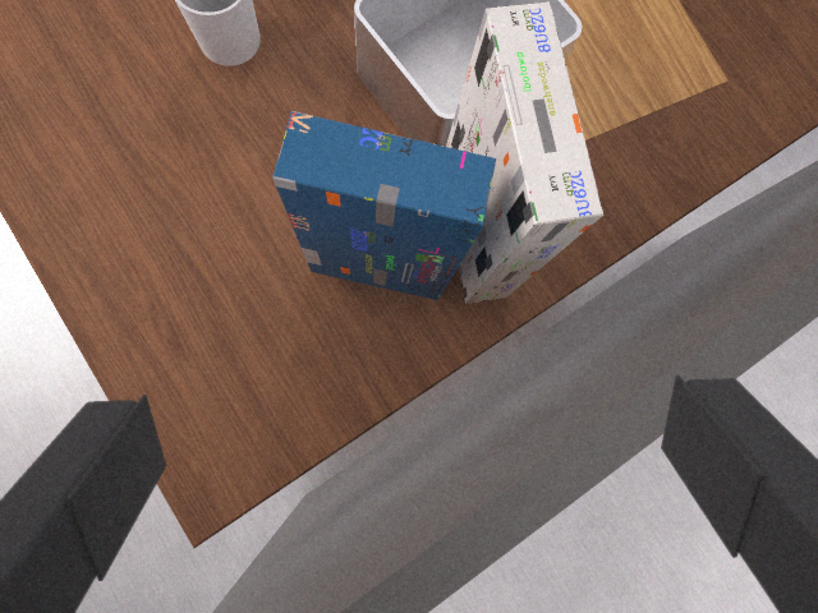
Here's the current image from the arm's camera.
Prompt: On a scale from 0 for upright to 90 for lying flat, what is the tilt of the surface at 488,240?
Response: Roughly 0 deg.

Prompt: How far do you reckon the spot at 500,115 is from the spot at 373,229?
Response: Roughly 96 millimeters.

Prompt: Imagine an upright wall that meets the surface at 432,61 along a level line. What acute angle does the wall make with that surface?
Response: Roughly 90 deg.

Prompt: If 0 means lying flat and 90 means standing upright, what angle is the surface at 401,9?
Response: Roughly 90 deg.

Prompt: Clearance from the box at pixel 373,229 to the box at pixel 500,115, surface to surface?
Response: Roughly 8 millimeters.

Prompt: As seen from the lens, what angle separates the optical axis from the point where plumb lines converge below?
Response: Roughly 12 deg.

